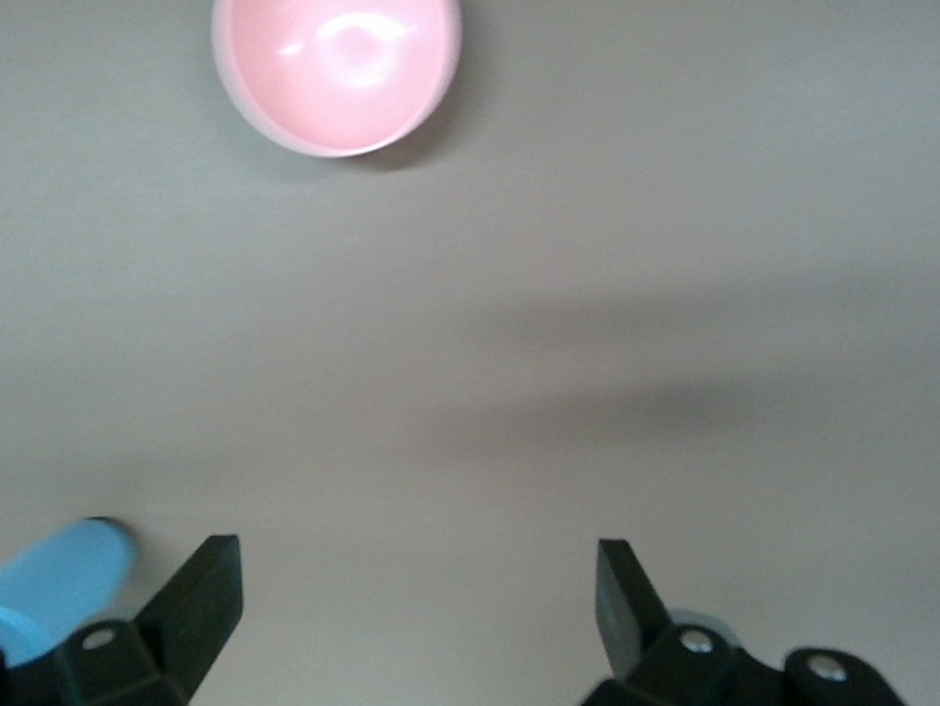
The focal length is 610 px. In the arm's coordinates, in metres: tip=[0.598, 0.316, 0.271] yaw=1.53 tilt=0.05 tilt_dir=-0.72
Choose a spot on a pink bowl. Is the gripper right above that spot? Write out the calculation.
Pink bowl: pixel (338, 49)
Spot straight below the gripper: (458, 355)
Gap right in the picture ≈ -0.077 m
Gap up in the picture ≈ 0.207 m
Picture right, in the arm's axes = (cos(yaw), sin(yaw)) = (cos(1.53), sin(1.53)) = (0.041, 0.999)
Picture up, in the arm's axes = (-sin(yaw), cos(yaw)) = (-0.999, 0.041)
Move = gap right * picture right + gap up * picture up = -0.077 * (0.041, 0.999) + 0.207 * (-0.999, 0.041) = (-0.210, -0.068) m
New position = tip + move = (0.598, 0.316) + (-0.210, -0.068) = (0.388, 0.248) m
Distance to move = sqrt((-0.210)^2 + (-0.068)^2) = 0.221 m
Lined up (within 0.02 m)? 0.221 >= 0.02, so no
